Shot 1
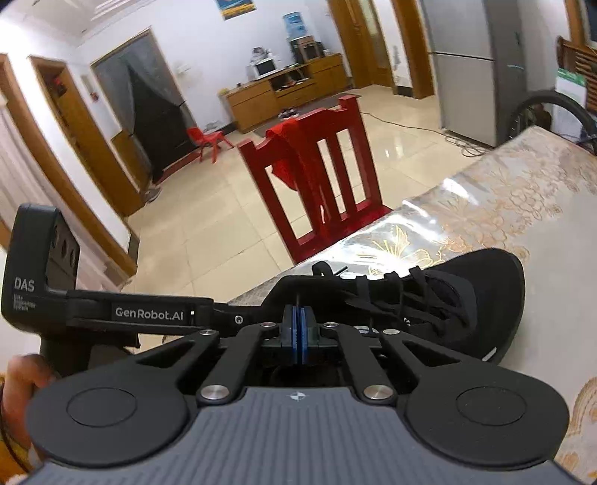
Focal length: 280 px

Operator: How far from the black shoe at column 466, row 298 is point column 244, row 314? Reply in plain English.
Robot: Between point column 244, row 314 and the black shoe at column 466, row 298, the distance is 15 cm.
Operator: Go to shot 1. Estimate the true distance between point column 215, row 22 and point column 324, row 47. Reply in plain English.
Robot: As the crow flies, point column 215, row 22 to point column 324, row 47 is 157 cm.
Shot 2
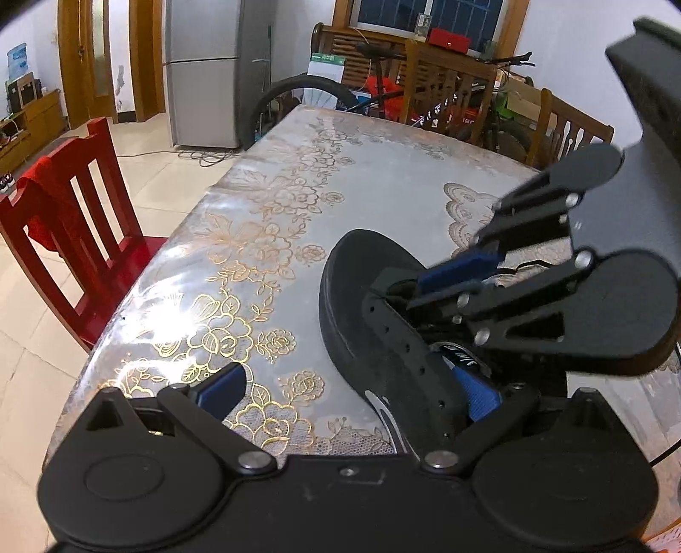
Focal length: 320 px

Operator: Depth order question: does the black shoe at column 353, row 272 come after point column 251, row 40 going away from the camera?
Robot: no
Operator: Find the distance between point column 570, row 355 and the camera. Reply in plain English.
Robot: The distance from the camera to point column 570, row 355 is 9 cm.
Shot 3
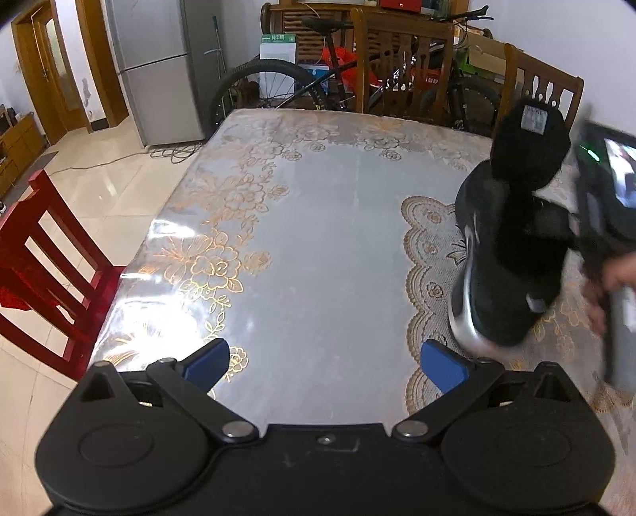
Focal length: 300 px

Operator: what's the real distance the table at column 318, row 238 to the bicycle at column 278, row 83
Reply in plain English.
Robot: Straight-line distance, the table at column 318, row 238 to the bicycle at column 278, row 83: 143 cm.
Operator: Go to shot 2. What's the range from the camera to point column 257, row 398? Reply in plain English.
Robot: Seen from the camera, point column 257, row 398 lies at a depth of 23 cm.
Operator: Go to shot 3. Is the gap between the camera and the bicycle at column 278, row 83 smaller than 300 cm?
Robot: yes
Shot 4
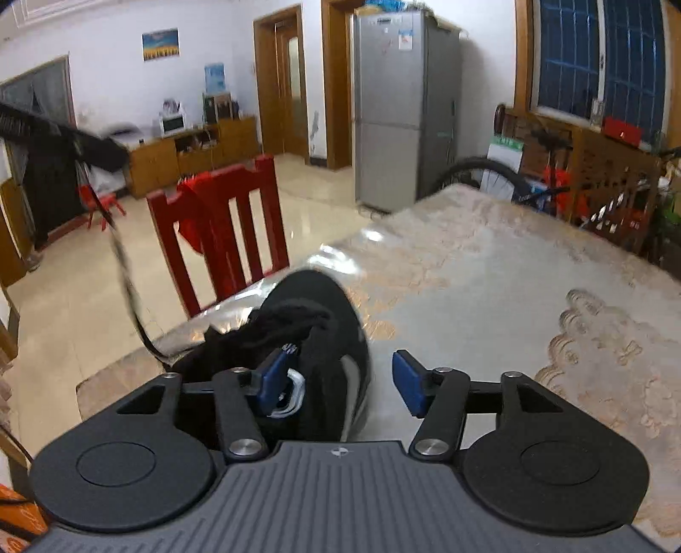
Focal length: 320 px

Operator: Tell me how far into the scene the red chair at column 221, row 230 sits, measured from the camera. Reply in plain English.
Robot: The estimated depth of the red chair at column 221, row 230 from the camera is 78 cm.
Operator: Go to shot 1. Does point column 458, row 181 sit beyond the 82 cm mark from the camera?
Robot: no
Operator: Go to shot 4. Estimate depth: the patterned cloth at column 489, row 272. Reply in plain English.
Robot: From where the picture was taken, the patterned cloth at column 489, row 272 is about 41 cm away.
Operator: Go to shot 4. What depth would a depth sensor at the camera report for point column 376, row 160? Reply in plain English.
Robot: Looking through the camera, point column 376, row 160 is about 211 cm away.
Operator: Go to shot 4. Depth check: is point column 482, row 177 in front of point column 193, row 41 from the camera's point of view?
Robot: yes
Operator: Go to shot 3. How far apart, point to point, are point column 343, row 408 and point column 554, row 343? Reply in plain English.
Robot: Point column 554, row 343 lies at a distance from point column 343, row 408 of about 26 cm.
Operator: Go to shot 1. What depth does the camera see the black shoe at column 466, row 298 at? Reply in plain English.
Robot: From the lens, the black shoe at column 466, row 298 is about 16 cm away.
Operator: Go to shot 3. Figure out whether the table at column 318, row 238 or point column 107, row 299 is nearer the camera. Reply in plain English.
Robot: Of the table at column 318, row 238 and point column 107, row 299, the one nearer the lens is the table at column 318, row 238.
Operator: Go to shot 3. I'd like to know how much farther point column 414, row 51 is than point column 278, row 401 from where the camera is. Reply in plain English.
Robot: Depth-wise, point column 414, row 51 exceeds point column 278, row 401 by 63 cm.
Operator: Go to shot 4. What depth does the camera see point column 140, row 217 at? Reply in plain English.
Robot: Point column 140, row 217 sits 267 cm from the camera.
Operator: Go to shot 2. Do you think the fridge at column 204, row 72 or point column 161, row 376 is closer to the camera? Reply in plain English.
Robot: Between the fridge at column 204, row 72 and point column 161, row 376, the one more in the foreground is point column 161, row 376.
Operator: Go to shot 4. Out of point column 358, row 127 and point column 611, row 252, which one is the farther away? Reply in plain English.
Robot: When point column 358, row 127 and point column 611, row 252 are compared by camera distance, the farther is point column 358, row 127.
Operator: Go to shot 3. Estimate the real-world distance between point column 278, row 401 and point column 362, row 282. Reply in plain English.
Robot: Going straight from point column 278, row 401 to point column 362, row 282 covers 15 cm.
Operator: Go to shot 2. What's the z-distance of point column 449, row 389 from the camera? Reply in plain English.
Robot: The range from the camera to point column 449, row 389 is 13 cm.
